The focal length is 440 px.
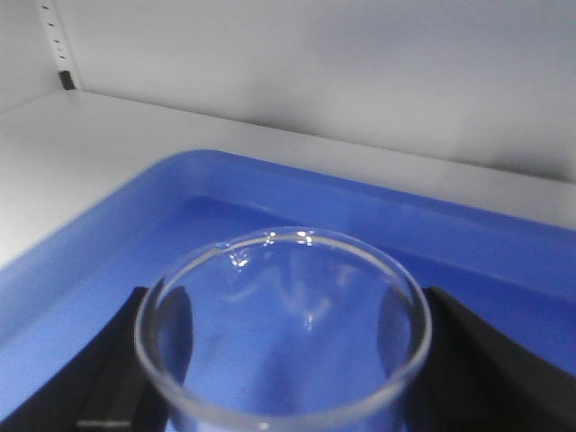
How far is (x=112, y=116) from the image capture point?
52.7 centimetres

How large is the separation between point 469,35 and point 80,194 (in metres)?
0.334

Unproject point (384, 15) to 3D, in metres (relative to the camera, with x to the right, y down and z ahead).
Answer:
(0.073, -0.139, 0.337)

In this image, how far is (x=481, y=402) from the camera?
0.234ft

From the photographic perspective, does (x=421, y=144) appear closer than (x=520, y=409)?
No

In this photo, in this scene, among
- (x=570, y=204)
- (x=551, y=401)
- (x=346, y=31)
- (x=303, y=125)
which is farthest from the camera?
(x=303, y=125)

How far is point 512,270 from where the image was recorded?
0.818 ft

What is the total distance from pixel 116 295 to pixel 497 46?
0.985ft

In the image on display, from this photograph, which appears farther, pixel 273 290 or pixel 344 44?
pixel 344 44

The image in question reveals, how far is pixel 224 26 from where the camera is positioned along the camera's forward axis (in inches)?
16.14

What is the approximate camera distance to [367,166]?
37.6cm

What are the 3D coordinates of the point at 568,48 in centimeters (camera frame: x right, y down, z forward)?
(18.4, -10.0, 29.3)

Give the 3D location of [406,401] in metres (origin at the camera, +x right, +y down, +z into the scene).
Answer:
(0.023, 0.038, 0.085)

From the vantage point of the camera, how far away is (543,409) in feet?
0.196

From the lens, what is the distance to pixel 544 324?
229mm

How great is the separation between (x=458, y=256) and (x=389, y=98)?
6.47 inches

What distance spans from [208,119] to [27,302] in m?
0.278

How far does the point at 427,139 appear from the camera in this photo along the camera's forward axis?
1.239ft

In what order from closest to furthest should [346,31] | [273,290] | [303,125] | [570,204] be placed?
[273,290]
[570,204]
[346,31]
[303,125]

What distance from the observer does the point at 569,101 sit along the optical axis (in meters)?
0.311

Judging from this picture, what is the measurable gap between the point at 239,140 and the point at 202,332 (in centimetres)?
33.6

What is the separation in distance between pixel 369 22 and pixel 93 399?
13.24 inches

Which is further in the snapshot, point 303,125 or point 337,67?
point 303,125
